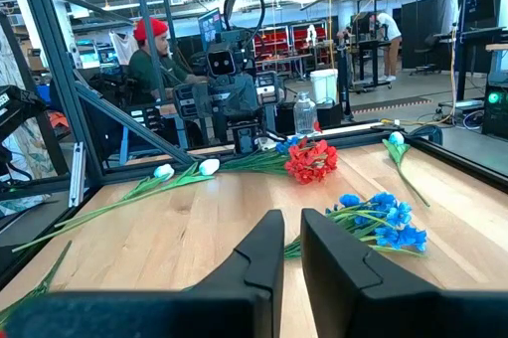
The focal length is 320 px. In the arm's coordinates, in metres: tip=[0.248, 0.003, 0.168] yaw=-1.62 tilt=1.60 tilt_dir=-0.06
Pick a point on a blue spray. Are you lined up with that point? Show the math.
Blue spray: pixel (386, 216)
Where the gripper would land if it went straight down: below the image
Offset right in the image ≈ 0.132 m
Offset up in the image ≈ 0.255 m
Image right, in the arm's axes = (cos(yaw), sin(yaw)) = (cos(-1.62), sin(-1.62)) = (-0.049, -0.999)
Image up, in the arm's axes = (-sin(yaw), cos(yaw)) = (0.999, -0.049)
Move = offset right × image right + offset up × image up = 0.132 × (-0.049, -0.999) + 0.255 × (0.999, -0.049) = (0.248, -0.144) m
Target = tip + move = (0.248, 0.003) + (0.248, -0.144) = (0.496, -0.141) m
Distance to move = √(0.248² + (-0.144)²) = 0.287 m
Lined up (within 0.02 m)? 0.287 ≥ 0.02, so no
